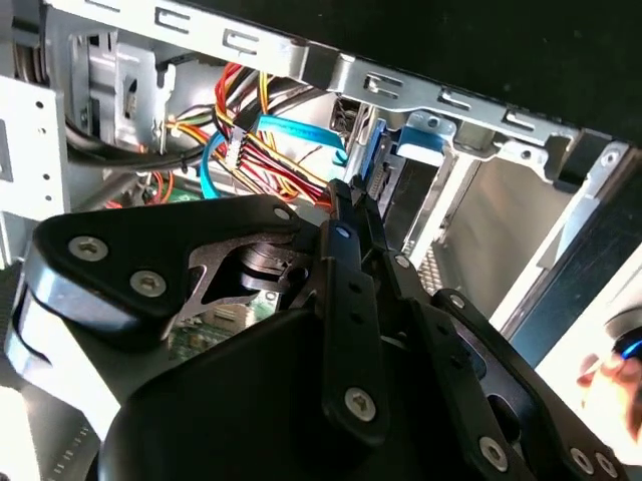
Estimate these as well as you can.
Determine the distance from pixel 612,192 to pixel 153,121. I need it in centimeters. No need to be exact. 25 centimeters.
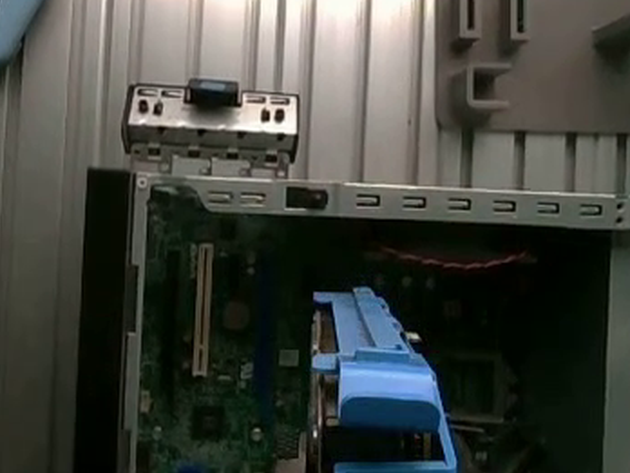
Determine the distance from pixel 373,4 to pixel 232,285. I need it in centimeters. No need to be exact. 22 centimeters.
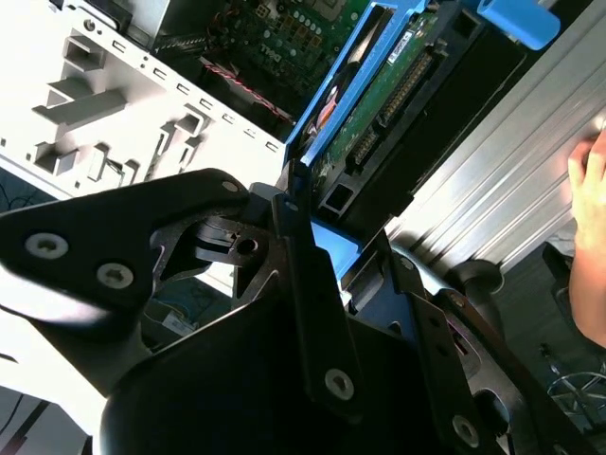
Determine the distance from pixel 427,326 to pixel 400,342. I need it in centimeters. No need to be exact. 1 centimeter.
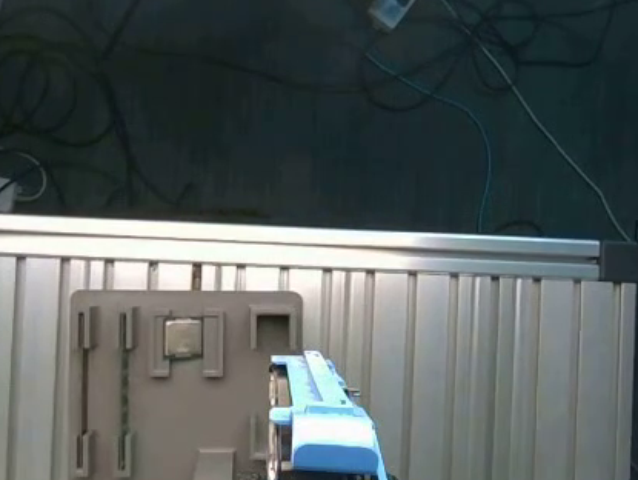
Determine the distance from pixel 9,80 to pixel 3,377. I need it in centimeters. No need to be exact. 105 centimeters.
